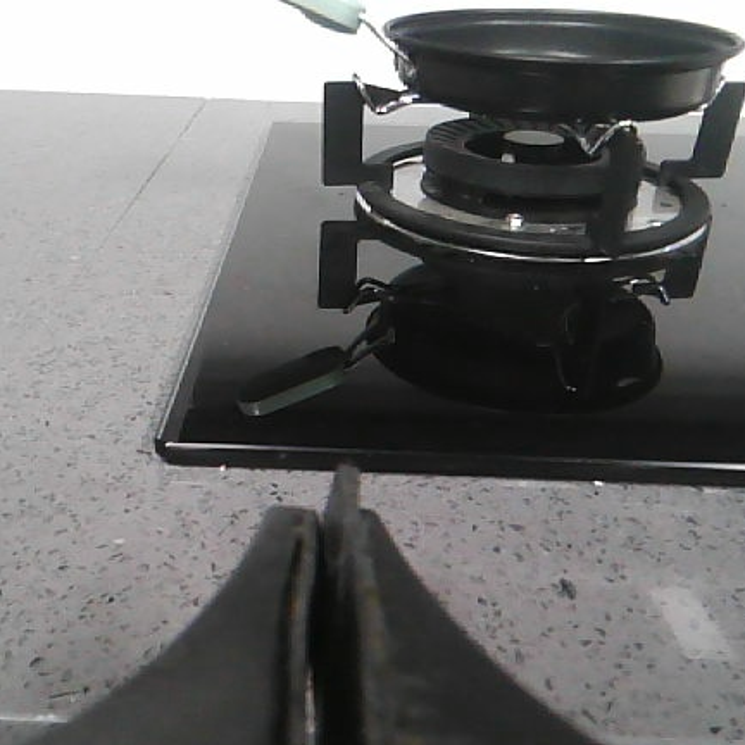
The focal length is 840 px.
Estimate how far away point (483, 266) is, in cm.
37.2
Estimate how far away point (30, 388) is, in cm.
27.9
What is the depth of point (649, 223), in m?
0.406
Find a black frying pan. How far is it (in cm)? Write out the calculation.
Location: (557, 68)
Endpoints: (400, 66), (721, 66)
Span in the image = 721 − 400 = 321 px
True span ≈ 13.5 cm
Distance = focal length × true span ÷ span in the image = 840 × 13.5 ÷ 321 = 35.3 cm
